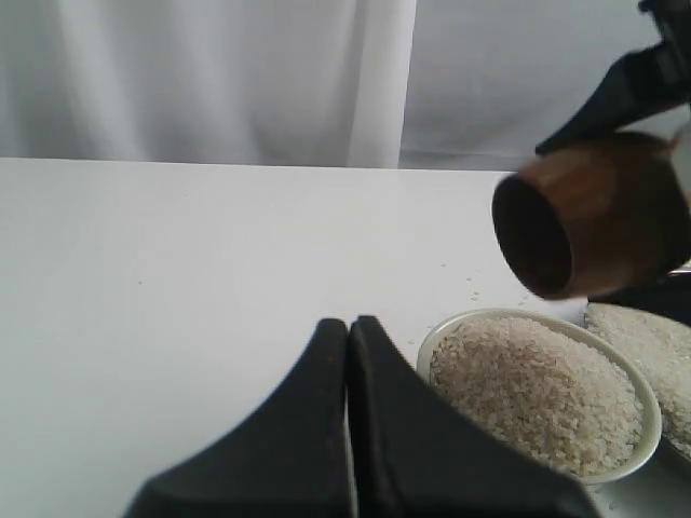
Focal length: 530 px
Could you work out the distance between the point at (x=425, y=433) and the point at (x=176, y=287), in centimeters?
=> 41.0cm
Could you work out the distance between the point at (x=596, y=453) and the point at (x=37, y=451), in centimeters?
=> 31.2cm
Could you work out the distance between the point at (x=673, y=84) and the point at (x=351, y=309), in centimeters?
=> 28.2cm
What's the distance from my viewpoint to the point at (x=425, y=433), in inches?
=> 2.8in
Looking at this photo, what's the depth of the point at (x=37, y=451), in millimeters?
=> 318mm
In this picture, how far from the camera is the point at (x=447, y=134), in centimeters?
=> 74.1cm
